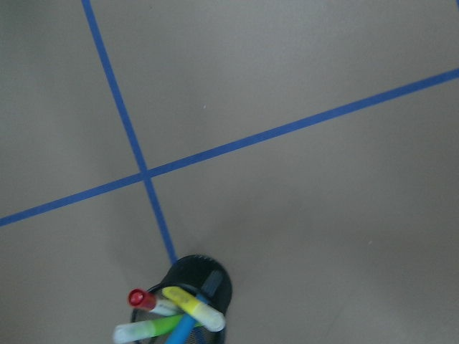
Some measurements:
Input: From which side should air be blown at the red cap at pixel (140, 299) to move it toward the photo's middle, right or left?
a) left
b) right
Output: a)
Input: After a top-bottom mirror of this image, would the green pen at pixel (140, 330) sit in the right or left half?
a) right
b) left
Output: b)
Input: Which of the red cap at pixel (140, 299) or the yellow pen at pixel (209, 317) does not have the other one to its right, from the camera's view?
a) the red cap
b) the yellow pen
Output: b)
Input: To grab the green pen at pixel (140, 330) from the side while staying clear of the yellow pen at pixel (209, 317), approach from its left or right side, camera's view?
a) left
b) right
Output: a)
